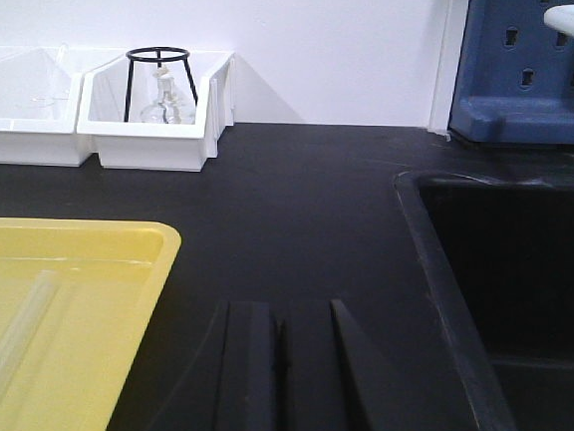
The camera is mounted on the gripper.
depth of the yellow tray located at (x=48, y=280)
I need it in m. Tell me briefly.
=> Measured from the camera, the yellow tray located at (x=48, y=280) is 0.416 meters away.
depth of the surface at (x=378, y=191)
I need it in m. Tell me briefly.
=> Measured from the camera, the surface at (x=378, y=191) is 0.585 meters away.
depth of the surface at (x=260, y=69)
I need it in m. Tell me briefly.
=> Measured from the camera, the surface at (x=260, y=69) is 0.771 meters away.
